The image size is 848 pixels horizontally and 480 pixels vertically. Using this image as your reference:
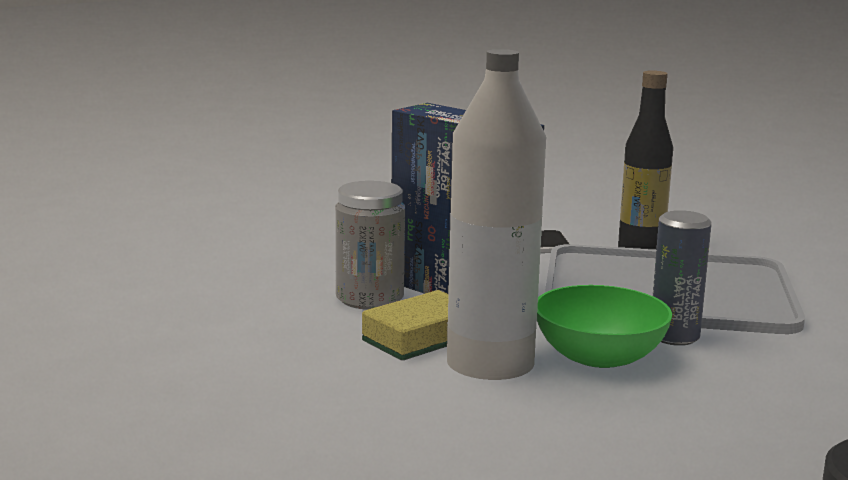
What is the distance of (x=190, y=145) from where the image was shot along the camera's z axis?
2.017 metres

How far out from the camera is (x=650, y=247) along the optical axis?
4.908 feet

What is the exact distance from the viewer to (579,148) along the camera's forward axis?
80.71 inches

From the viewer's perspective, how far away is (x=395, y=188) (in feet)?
4.264

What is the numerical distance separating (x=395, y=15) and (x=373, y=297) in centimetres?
251.8

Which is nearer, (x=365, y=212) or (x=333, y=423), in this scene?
(x=333, y=423)

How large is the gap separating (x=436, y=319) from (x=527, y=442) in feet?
0.707

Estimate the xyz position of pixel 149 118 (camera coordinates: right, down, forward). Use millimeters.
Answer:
(-518, -229, 2213)

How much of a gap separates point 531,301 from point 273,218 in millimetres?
591

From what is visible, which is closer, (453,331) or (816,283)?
(453,331)

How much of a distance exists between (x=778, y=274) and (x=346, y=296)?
53.3cm

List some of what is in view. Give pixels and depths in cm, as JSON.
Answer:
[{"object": "sponge", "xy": [408, 325], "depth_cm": 117.8}, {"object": "can", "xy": [682, 272], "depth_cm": 119.7}]

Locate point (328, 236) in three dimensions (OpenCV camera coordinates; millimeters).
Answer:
(-126, -5, 1553)

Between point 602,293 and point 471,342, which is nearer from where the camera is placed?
point 471,342

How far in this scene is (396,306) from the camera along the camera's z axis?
4.026 feet

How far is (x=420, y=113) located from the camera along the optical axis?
4.296 feet

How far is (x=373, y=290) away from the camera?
4.244 ft

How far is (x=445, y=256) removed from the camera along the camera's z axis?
1.321 m
